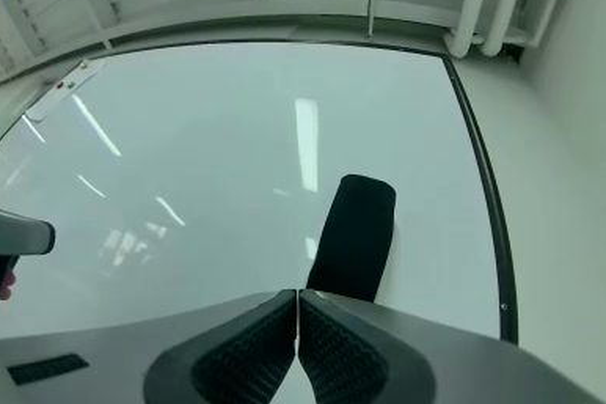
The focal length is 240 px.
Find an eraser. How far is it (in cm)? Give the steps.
Pixel: (354, 235)
Edges: (324, 228), (390, 247)
Size in the image = sqrt((390 - 324)**2 + (247 - 228)**2) = 69 px
Physical size ~ 5.4 cm
Distance = focal length * physical size / size in the image = 240 * 5.4 / 69 = 18.8 cm
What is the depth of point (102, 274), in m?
0.192
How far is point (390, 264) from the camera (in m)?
0.190
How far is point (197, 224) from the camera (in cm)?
22.7
